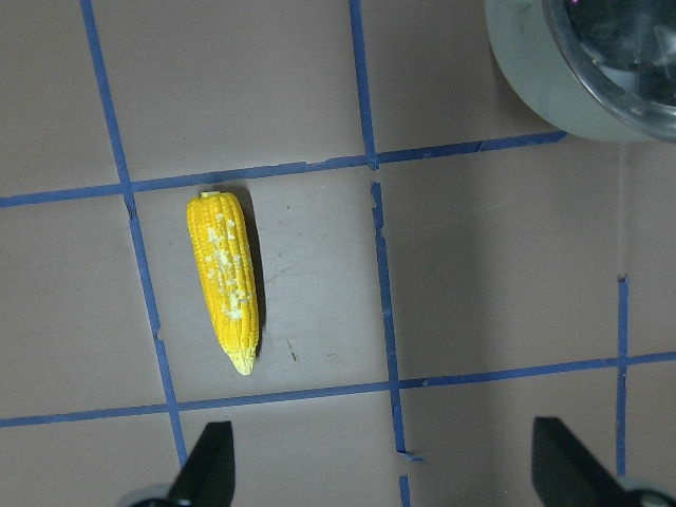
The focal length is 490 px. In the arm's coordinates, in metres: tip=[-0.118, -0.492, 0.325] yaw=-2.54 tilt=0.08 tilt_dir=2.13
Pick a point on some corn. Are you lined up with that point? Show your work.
Corn: pixel (217, 229)
Going straight down, the gripper lands at: (356, 250)
Gap right in the picture: about -0.124 m
Gap up in the picture: about 0.029 m
Picture right, in the arm's axes = (cos(yaw), sin(yaw)) = (cos(-2.54), sin(-2.54)) = (-0.824, -0.566)
Picture up, in the arm's axes = (-sin(yaw), cos(yaw)) = (0.566, -0.824)
Move = gap right * picture right + gap up * picture up = -0.124 * (-0.824, -0.566) + 0.029 * (0.566, -0.824) = (0.119, 0.046) m
Goal = tip + move = (-0.118, -0.492) + (0.119, 0.046) = (0.001, -0.446) m
Distance to move = sqrt(0.119^2 + 0.046^2) = 0.128 m
Lined up (within 0.02 m)? 0.128 >= 0.02, so no
